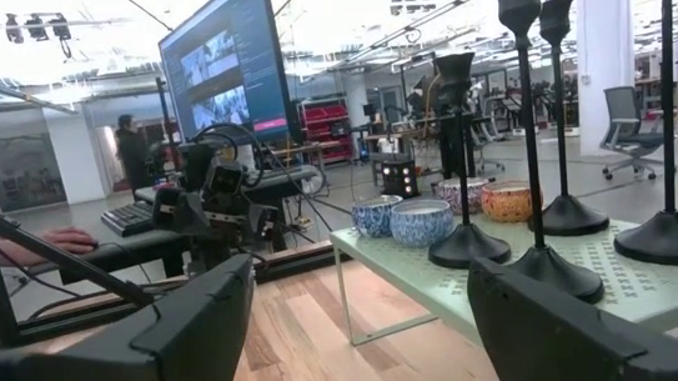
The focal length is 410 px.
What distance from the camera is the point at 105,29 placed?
14.779 feet

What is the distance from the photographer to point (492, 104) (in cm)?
500.5

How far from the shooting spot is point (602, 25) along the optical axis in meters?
5.033

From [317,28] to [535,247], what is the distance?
514.5cm

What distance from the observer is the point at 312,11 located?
15.976ft

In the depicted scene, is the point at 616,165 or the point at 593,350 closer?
the point at 593,350

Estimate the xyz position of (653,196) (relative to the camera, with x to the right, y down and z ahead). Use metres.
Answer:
(2.775, 0.057, 3.665)

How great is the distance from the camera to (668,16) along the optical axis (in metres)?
0.272

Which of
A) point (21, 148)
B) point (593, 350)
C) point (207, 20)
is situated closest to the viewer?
point (593, 350)

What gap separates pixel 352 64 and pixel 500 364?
5.392 meters

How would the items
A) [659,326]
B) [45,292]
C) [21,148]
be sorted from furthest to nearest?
1. [21,148]
2. [45,292]
3. [659,326]

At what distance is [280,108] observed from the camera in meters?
1.025

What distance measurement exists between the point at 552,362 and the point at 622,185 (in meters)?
5.066

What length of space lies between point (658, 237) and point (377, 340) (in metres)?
0.324

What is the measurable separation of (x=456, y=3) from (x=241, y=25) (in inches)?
180.55

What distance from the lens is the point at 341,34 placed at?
16.720 ft

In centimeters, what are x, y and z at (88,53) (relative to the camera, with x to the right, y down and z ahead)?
(-283.9, -155.2, 449.3)

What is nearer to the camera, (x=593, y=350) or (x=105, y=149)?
(x=593, y=350)

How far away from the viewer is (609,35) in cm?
500.7

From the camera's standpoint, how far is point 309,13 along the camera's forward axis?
4.873m

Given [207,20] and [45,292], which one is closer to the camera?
[45,292]

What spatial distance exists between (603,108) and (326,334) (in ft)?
19.182

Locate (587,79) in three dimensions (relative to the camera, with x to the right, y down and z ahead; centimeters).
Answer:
(313.1, -140.0, 526.2)
